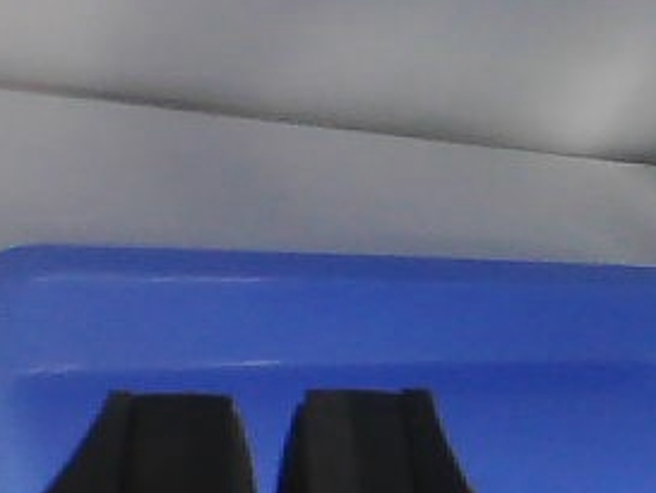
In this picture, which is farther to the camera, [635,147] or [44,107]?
[635,147]

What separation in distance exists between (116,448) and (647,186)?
555mm

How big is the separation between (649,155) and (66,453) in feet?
1.405

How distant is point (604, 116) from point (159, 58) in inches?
9.77

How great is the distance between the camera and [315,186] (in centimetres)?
49.4

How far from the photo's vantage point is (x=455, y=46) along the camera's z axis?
552 millimetres

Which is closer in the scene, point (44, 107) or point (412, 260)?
point (412, 260)

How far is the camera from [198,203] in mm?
449

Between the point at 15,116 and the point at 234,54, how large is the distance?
4.05 inches

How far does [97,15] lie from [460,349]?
0.635 feet

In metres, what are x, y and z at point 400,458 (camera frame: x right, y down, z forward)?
(0.006, 0.017, 0.100)

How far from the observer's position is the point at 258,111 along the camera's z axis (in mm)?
532

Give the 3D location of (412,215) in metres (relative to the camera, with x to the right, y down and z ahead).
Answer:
(0.035, -0.013, 0.505)

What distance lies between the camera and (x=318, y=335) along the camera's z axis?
1.283 feet

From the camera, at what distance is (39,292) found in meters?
0.331

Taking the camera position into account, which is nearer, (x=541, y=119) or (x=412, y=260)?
(x=412, y=260)

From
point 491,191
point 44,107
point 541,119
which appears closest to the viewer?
point 44,107

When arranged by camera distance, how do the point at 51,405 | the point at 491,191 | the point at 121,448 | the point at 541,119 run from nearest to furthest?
1. the point at 121,448
2. the point at 51,405
3. the point at 491,191
4. the point at 541,119

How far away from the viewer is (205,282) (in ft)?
1.190

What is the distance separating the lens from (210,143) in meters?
0.488

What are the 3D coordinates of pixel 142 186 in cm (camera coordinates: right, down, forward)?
(-7.0, -2.2, 44.4)

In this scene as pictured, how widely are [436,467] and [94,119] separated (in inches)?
15.30

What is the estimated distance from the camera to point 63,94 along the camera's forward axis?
48.3 cm
